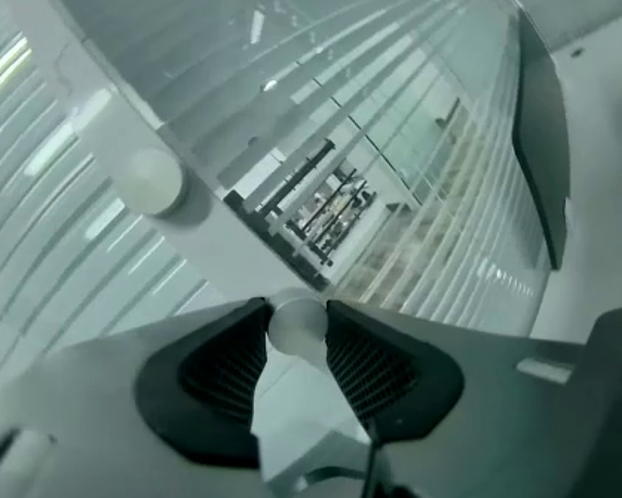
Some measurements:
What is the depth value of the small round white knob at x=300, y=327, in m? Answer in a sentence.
From where the picture was taken, the small round white knob at x=300, y=327 is about 0.111m away.
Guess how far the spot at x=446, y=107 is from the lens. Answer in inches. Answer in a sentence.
The spot at x=446, y=107 appears at a camera distance of 7.4in.
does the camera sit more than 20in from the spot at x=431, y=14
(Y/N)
N
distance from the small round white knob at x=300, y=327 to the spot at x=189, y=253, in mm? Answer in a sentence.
In the real scene, the small round white knob at x=300, y=327 and the spot at x=189, y=253 are separated by 66mm, point to point.
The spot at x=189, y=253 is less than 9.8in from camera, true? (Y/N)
Y
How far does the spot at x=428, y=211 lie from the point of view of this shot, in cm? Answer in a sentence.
The depth of the spot at x=428, y=211 is 19.0cm.
